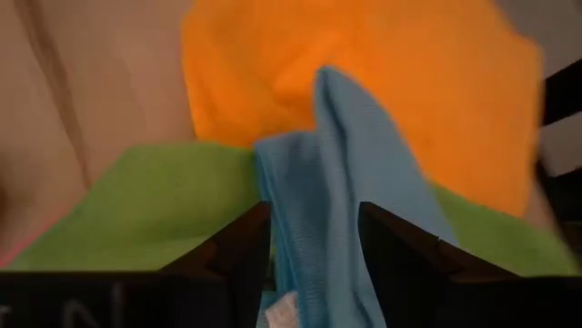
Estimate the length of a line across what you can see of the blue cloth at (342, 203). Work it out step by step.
Physical size: about 9.2 cm
Endpoints: (276, 244), (414, 160)
Apparent size = sqrt((414 - 276)^2 + (244 - 160)^2) = 162 px
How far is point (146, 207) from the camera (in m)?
0.163
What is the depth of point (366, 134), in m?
0.158
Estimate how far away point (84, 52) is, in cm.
19.7
